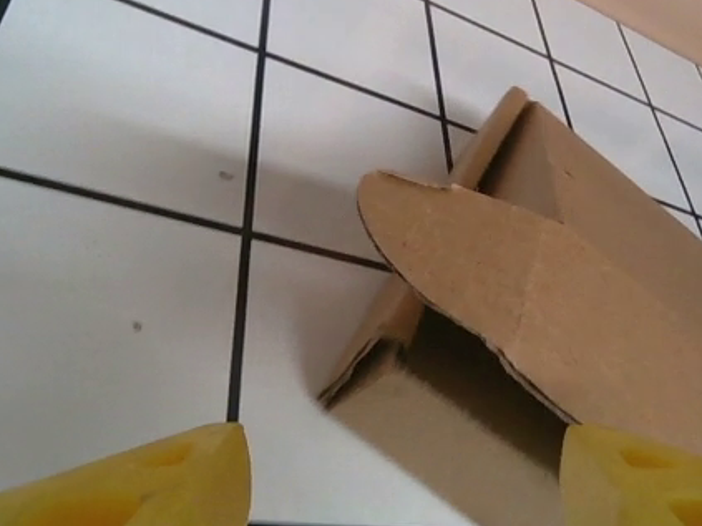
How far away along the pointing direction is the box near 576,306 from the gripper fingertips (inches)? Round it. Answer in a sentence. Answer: The box near 576,306 lies ahead of the gripper tips, along the gripper axis, by 2 in.
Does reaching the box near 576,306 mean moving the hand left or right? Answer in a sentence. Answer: Relative to my fingers, the box near 576,306 is on my right.
